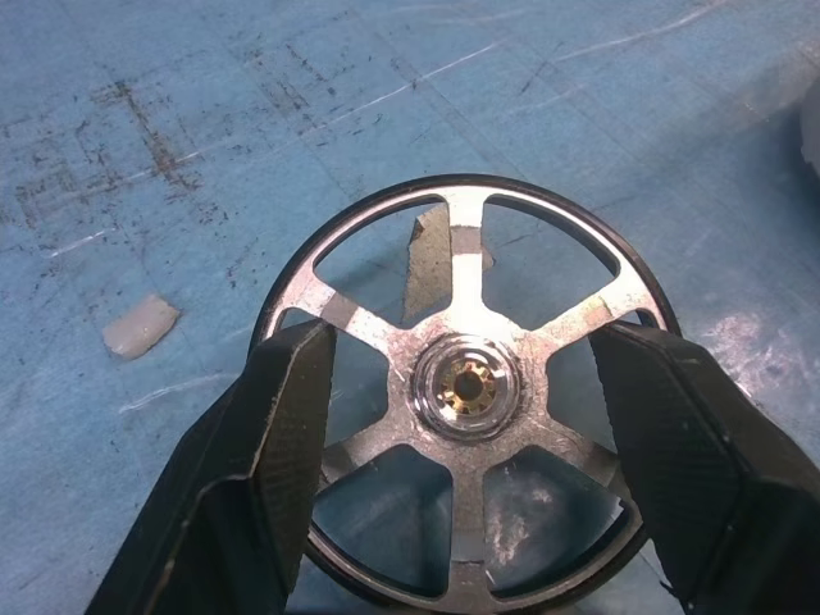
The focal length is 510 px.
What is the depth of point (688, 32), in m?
0.179
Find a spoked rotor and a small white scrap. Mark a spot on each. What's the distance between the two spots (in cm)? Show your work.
Spoked rotor: pixel (467, 383), depth ≈ 9.7 cm
Small white scrap: pixel (137, 326), depth ≈ 12.7 cm
Gap across the image ≈ 8.1 cm
Depth gap = 12.7 - 9.7 = 3.0 cm
Straight-line distance = sqrt(gap across the image^2 + depth gap^2) = sqrt(8.1^2 + 3.0^2) = 8.6 cm
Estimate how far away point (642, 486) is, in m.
0.083
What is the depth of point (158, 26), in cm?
18.0
